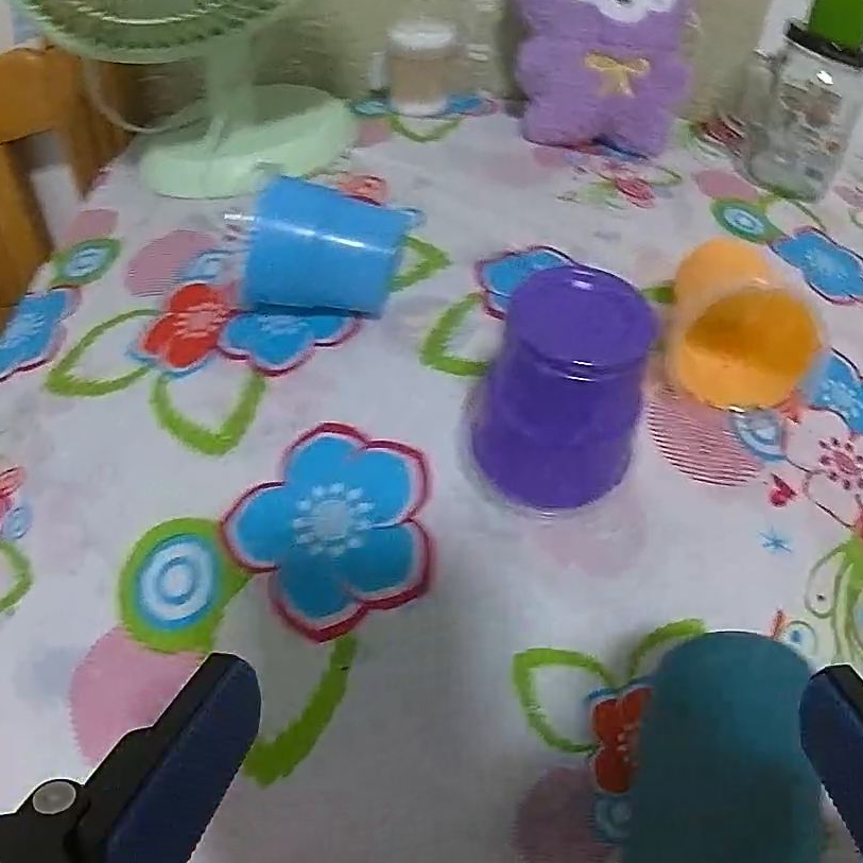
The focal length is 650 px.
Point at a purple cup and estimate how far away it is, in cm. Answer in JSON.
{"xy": [562, 391], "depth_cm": 21.4}
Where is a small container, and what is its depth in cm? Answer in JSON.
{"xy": [419, 68], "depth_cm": 44.6}
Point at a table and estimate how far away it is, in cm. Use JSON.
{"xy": [413, 602], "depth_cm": 23.5}
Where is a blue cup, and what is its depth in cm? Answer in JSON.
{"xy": [324, 259], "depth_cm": 28.4}
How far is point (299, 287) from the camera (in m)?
0.292
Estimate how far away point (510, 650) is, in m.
0.228
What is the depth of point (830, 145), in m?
0.426
